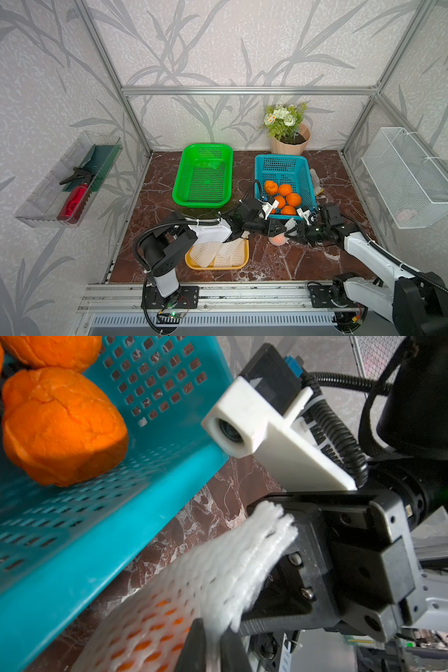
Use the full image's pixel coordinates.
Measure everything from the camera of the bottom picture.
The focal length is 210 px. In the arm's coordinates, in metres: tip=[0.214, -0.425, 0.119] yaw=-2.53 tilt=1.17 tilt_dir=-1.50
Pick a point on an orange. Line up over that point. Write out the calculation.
Orange: pixel (140, 647)
Spot straight below the gripper: (103, 624)
Error right in the image ≈ -0.025 m (measured parallel to the ground, though from here the point appears right of the landing spot)
Error up in the image ≈ -0.006 m
Image right, in the arm's axes = (cos(yaw), sin(yaw)) = (cos(-2.53), sin(-2.53)) = (-0.819, -0.574)
Image up, in the arm's axes = (-sin(yaw), cos(yaw)) = (0.574, -0.819)
Move = error right × image right + error up × image up = -0.025 × (-0.819, -0.574) + (-0.006) × (0.574, -0.819) = (0.017, 0.019) m
New position = tip + move = (0.214, -0.425) + (0.017, 0.019) = (0.231, -0.406) m
Distance to move = √(0.017² + 0.019²) = 0.025 m
Lined up before the move (within 0.02 m)? 0.025 ≥ 0.02, so no
